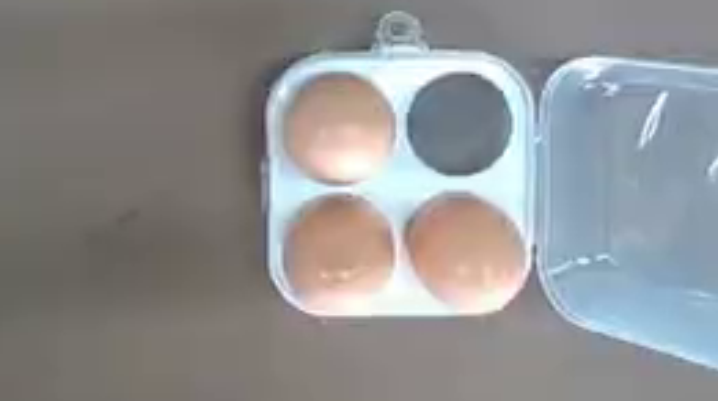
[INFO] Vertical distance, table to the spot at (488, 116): 22 mm.
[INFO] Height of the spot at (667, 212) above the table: 47 mm.
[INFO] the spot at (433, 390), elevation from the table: 0 mm.
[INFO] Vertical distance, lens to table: 429 mm.
